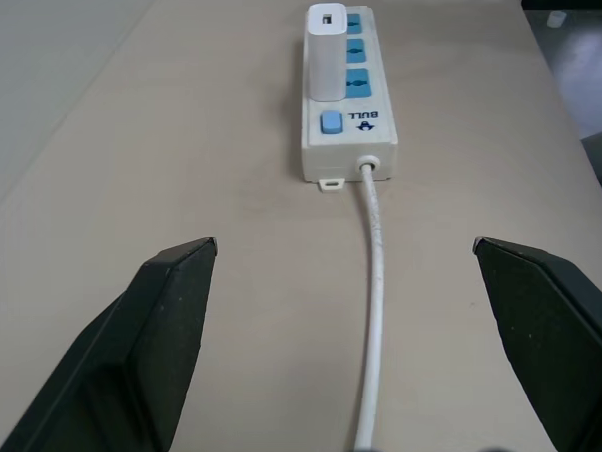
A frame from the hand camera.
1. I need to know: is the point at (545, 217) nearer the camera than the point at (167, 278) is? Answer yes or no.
No.
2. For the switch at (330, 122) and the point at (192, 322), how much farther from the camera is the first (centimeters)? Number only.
15.8
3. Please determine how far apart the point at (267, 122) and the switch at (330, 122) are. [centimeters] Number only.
7.4
